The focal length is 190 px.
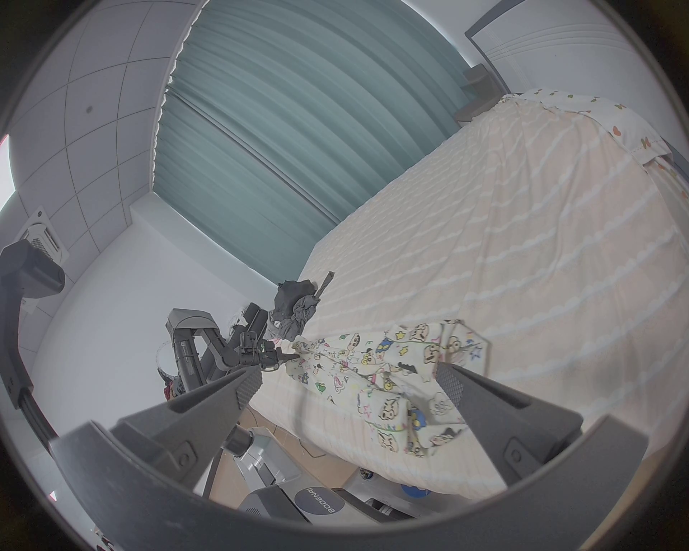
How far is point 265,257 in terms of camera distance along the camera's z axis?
8.025 ft

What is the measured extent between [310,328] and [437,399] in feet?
2.064

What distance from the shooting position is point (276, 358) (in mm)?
537

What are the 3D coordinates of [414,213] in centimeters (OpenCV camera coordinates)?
(28.4, -24.9, 70.1)

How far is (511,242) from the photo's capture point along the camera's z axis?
0.301m

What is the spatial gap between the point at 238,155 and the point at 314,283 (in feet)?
5.050

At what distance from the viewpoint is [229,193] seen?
1.807 metres

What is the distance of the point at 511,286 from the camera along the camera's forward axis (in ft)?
0.867

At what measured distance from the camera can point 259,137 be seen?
53.30 inches

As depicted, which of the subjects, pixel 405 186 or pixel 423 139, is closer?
pixel 405 186

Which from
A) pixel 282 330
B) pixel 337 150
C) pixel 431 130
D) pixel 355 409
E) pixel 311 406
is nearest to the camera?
pixel 355 409

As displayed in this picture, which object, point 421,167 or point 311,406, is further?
point 421,167

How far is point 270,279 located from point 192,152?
200.7cm

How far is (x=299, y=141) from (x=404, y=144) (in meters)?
0.875

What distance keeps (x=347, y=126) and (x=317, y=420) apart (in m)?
1.755

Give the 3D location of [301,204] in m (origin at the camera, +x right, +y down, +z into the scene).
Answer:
(-0.428, -0.722, 1.785)

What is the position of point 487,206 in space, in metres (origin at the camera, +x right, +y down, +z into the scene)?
(0.376, -0.182, 0.397)

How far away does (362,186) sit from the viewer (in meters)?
1.563

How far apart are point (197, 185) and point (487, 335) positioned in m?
2.809

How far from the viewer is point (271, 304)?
8.758 ft

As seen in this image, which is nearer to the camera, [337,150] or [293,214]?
[337,150]

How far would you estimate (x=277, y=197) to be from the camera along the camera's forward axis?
1.773 metres

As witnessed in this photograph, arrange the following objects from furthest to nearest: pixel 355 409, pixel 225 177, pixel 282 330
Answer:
pixel 225 177, pixel 282 330, pixel 355 409
